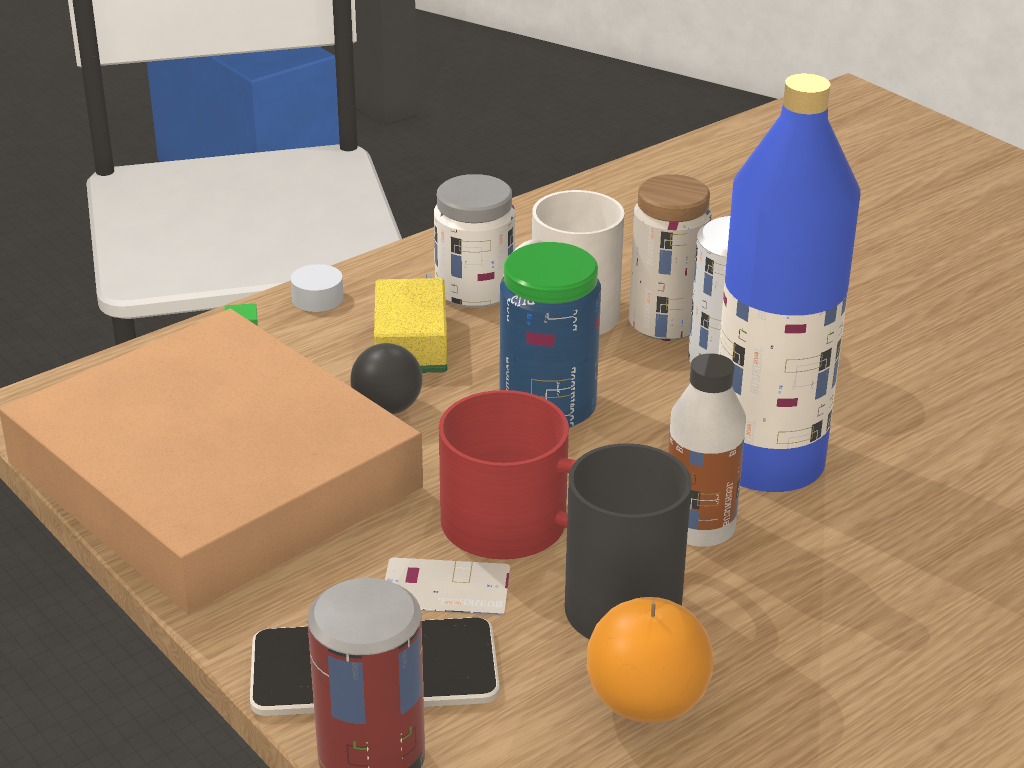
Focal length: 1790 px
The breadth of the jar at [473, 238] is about 0.07 meters.
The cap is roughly 0.04 meters across.
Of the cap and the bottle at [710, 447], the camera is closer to the bottle.
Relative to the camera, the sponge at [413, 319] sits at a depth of 1.46 meters.
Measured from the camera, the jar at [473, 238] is 1.51 meters away.
